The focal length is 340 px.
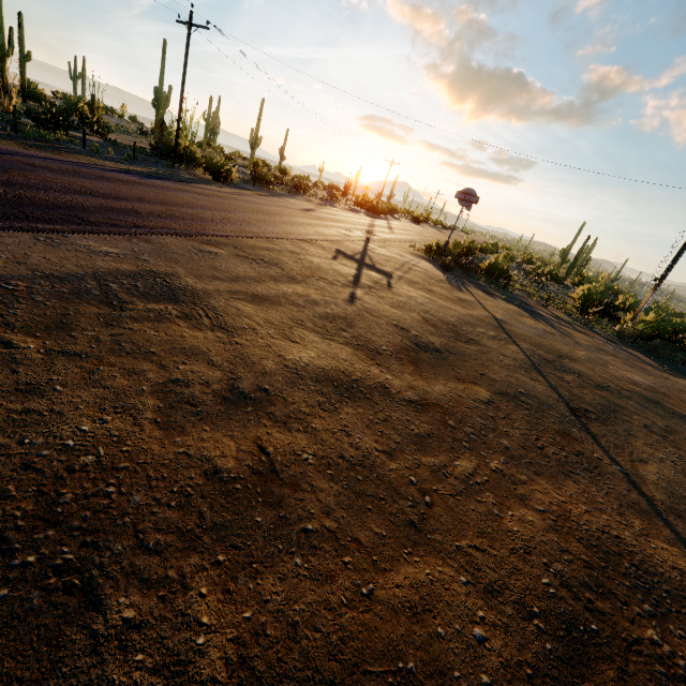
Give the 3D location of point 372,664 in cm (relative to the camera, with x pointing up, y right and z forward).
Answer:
(-212, 19, 227)

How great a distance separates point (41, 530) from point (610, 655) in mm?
4542

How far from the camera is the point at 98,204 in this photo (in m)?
8.62

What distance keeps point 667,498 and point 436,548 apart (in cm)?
492

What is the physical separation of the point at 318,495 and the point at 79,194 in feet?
33.6

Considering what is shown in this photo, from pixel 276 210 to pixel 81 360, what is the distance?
16.7m

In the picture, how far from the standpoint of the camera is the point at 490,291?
61.8 feet

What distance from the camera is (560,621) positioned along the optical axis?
303cm

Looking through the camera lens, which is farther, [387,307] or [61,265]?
[387,307]

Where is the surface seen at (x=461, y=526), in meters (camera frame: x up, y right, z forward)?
(-1.94, 1.25, 3.62)

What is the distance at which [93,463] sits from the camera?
2.71 meters

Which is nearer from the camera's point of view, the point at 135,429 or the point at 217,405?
the point at 135,429

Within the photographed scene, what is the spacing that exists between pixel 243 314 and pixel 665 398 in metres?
12.9

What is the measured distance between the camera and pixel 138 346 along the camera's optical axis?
4203 mm

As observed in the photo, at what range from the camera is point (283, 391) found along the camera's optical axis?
443 cm

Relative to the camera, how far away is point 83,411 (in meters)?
3.09

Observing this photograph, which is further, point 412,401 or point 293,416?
point 412,401

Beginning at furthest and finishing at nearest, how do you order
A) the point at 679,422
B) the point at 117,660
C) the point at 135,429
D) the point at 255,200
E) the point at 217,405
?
the point at 255,200
the point at 679,422
the point at 217,405
the point at 135,429
the point at 117,660

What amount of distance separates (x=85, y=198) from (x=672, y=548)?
1328 cm

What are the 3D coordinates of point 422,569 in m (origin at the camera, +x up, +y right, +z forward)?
(-1.98, 0.70, 3.00)

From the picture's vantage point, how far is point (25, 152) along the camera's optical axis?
454 inches

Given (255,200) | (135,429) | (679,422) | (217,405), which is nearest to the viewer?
(135,429)

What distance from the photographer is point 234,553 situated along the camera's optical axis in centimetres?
254
